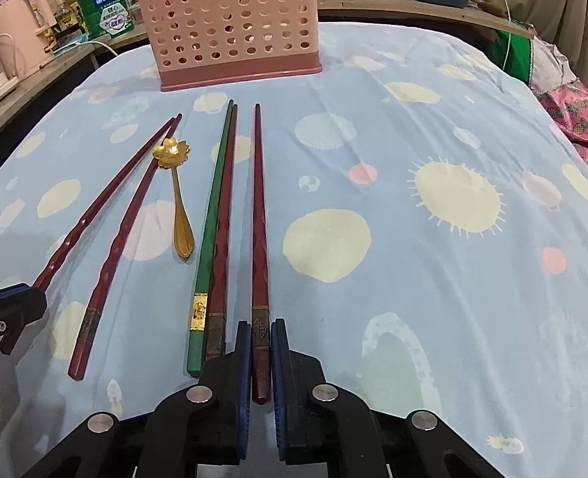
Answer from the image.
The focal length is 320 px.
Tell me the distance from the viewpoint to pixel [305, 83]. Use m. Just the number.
0.286
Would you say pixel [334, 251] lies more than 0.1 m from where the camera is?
yes
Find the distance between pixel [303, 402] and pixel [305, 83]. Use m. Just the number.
0.286
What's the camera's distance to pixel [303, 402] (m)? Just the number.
0.075
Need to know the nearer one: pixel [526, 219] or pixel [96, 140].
pixel [526, 219]
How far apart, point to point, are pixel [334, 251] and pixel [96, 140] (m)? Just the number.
0.260
